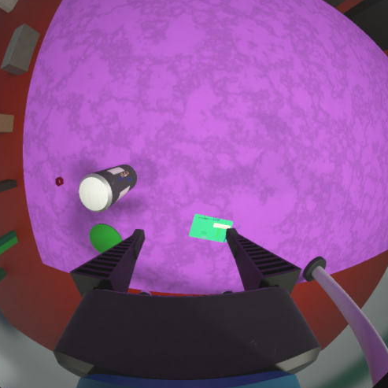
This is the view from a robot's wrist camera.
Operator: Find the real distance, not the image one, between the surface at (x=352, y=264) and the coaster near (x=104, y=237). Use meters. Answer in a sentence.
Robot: The straight-line distance between the surface at (x=352, y=264) and the coaster near (x=104, y=237) is 0.923 m.
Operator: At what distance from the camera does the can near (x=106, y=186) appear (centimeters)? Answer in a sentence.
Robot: The z-distance from the camera to the can near (x=106, y=186) is 19.3 cm.
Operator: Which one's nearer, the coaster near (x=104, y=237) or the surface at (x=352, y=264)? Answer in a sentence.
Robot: Comparing how far the coaster near (x=104, y=237) and the surface at (x=352, y=264) are from the camera, the nearer is the coaster near (x=104, y=237).
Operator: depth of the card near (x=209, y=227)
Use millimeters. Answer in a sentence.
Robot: From where the picture was taken, the card near (x=209, y=227) is about 360 mm away.
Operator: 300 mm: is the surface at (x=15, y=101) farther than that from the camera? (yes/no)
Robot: yes
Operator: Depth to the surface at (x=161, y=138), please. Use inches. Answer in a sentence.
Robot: From the lens, the surface at (x=161, y=138) is about 12.1 in away.
